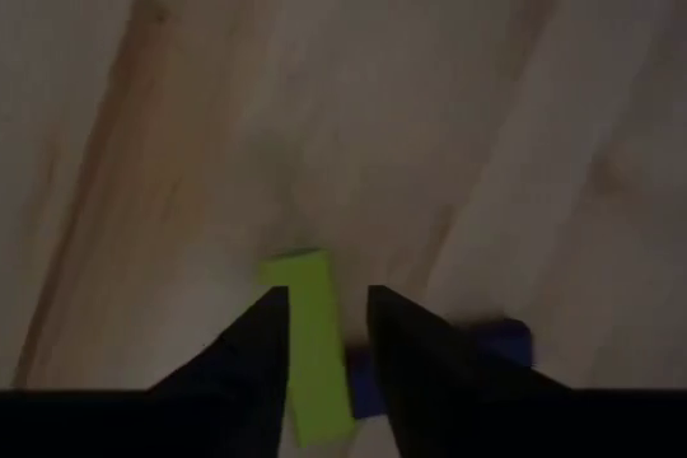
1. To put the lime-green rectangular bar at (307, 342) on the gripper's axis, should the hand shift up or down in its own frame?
down
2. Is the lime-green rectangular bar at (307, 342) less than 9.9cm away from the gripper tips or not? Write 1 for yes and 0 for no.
1
